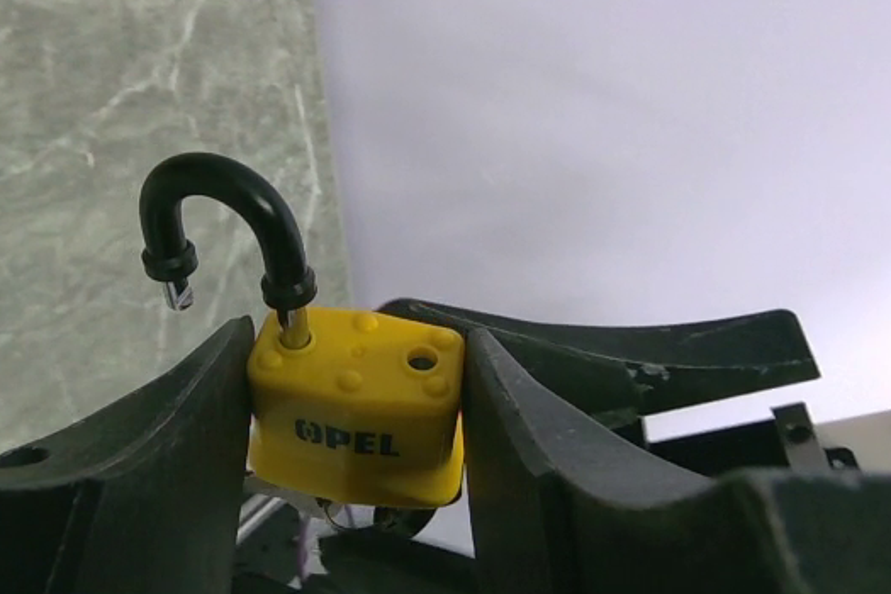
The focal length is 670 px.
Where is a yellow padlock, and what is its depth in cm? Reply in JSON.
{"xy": [355, 409], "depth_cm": 12.9}
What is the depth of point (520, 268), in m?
0.632
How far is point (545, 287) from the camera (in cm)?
62.5
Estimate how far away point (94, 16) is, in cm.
41.6
